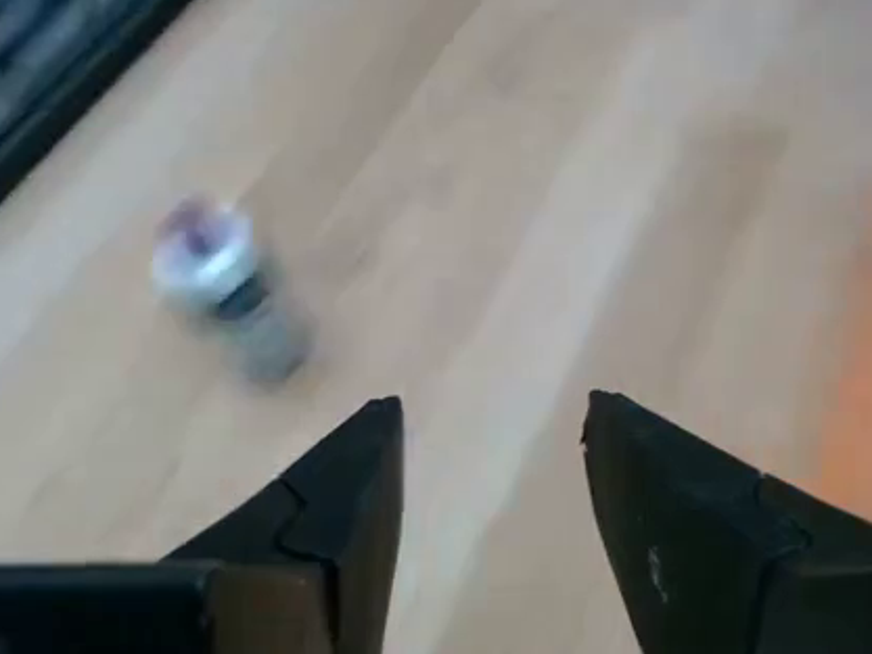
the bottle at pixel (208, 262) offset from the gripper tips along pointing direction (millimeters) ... 121
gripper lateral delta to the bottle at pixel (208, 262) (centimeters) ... left by 8
